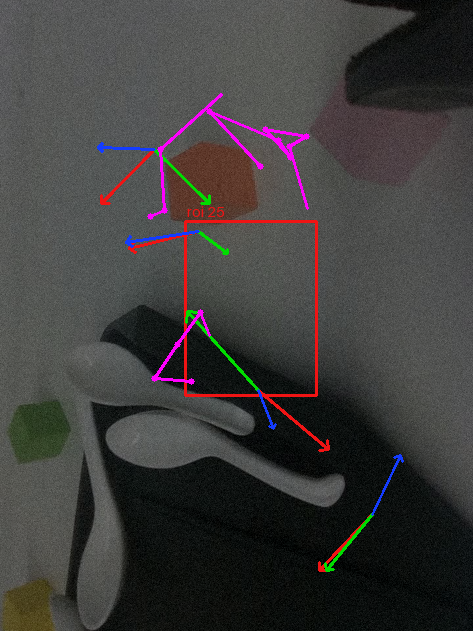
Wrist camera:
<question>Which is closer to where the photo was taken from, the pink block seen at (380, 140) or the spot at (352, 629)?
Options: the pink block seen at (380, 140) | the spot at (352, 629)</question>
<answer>the pink block seen at (380, 140)</answer>
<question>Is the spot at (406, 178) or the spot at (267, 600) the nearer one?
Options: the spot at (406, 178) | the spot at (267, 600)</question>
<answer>the spot at (406, 178)</answer>
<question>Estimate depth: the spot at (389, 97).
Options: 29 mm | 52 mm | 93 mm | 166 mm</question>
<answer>93 mm</answer>
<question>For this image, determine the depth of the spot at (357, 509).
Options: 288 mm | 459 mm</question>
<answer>288 mm</answer>
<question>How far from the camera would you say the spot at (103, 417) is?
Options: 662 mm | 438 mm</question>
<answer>438 mm</answer>
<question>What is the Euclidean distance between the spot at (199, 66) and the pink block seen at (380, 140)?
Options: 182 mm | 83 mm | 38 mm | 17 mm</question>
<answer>182 mm</answer>
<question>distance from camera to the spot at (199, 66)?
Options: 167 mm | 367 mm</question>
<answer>367 mm</answer>
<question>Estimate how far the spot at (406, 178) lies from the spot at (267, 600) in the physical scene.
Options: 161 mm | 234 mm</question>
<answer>234 mm</answer>
